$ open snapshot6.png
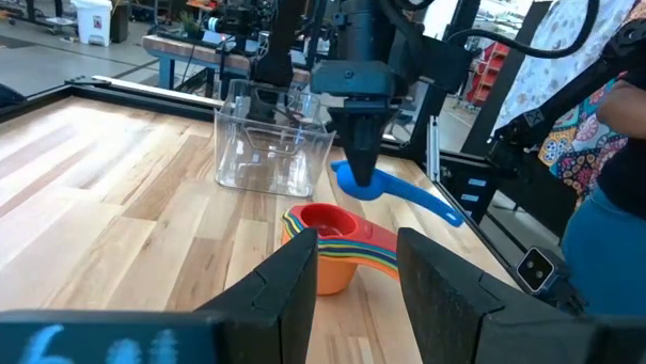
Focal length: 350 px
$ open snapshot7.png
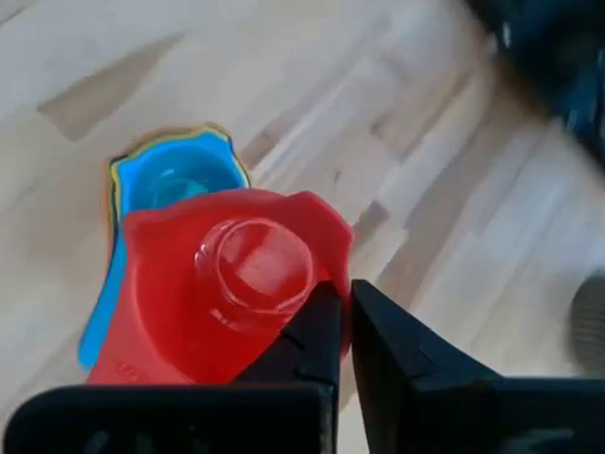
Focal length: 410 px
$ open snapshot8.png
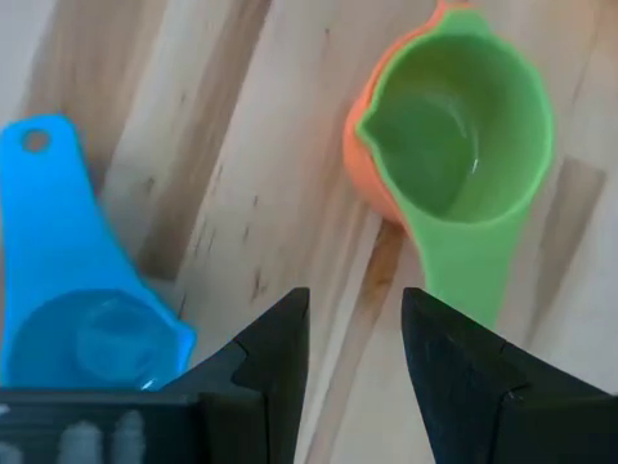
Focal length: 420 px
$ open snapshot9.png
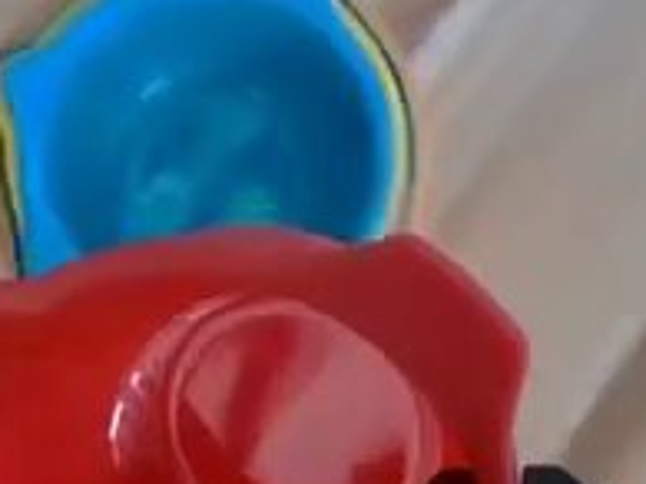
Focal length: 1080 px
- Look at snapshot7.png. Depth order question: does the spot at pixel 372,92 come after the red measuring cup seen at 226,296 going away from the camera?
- yep
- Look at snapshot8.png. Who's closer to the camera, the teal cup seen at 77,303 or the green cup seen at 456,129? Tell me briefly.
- The teal cup is nearer the lens.
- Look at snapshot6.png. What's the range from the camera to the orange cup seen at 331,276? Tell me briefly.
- The orange cup seen at 331,276 sits about 338 mm away.
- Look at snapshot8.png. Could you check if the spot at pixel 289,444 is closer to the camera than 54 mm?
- nope
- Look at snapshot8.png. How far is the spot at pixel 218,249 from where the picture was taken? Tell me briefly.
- It's about 204 mm away.
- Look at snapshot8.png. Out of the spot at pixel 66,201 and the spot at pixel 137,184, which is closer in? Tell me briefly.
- The spot at pixel 66,201 is closest.
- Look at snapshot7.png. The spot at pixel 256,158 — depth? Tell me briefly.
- Its depth is about 310 mm.
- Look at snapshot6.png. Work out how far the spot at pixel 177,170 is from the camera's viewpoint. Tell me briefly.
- Around 511 mm.
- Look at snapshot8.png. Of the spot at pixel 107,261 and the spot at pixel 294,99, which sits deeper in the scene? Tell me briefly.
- Probably the spot at pixel 294,99.
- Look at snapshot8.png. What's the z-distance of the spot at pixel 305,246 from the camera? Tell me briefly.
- Close to 211 mm.
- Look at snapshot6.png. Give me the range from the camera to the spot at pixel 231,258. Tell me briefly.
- That's 366 mm.
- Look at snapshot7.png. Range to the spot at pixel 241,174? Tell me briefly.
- About 238 mm.
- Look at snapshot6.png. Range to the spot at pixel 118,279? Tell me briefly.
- I'd say 306 mm.
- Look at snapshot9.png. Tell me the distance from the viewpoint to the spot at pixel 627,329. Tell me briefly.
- The depth is 264 mm.
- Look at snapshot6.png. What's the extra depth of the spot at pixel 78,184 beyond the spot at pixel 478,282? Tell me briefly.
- 354 mm.
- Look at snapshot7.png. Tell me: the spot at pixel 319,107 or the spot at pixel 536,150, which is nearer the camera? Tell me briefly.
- The spot at pixel 319,107 is nearer the lens.
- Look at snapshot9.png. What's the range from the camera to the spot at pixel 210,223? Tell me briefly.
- Somewhere near 216 mm.
